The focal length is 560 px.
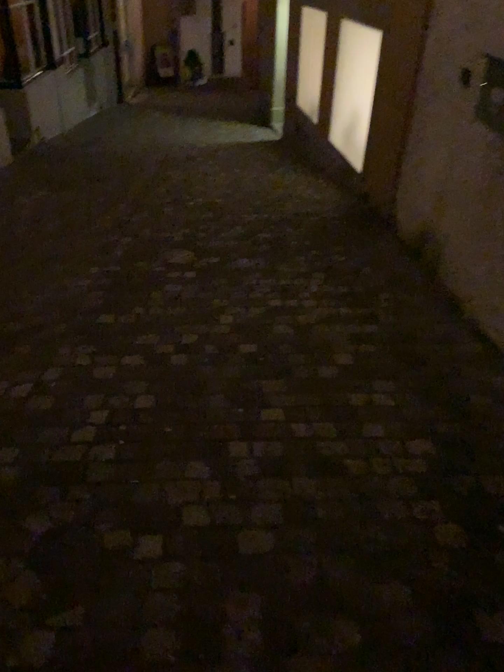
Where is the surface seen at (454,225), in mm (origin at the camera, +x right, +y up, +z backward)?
(1047, 531, -2873)

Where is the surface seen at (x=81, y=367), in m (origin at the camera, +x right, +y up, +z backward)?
(-0.72, -0.16, -2.36)

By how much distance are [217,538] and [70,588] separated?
40 cm

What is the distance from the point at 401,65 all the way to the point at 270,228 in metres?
1.55

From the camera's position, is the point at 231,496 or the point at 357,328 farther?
the point at 357,328

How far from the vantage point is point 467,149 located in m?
2.80

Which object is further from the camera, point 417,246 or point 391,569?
point 417,246

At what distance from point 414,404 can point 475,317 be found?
2.81ft

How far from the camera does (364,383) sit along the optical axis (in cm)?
230

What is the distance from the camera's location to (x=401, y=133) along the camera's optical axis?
14.2 feet

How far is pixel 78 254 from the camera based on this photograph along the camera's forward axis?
11.7 ft

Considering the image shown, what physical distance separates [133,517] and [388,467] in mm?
830

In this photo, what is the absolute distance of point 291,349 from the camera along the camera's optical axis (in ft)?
8.32

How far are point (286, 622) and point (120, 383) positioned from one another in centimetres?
119

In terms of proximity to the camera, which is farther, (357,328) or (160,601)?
(357,328)

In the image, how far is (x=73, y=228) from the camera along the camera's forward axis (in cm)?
399

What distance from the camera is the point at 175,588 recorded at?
1.42m

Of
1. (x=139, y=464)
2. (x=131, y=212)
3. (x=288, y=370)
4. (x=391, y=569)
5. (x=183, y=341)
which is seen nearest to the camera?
(x=391, y=569)

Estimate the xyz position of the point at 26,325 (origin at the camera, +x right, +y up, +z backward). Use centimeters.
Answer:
(-109, 2, -270)

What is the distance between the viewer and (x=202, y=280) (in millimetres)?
3240

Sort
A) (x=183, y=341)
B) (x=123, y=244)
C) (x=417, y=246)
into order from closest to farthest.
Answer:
(x=183, y=341) → (x=417, y=246) → (x=123, y=244)

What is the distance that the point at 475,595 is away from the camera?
4.62ft

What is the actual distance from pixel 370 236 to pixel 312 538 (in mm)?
2892
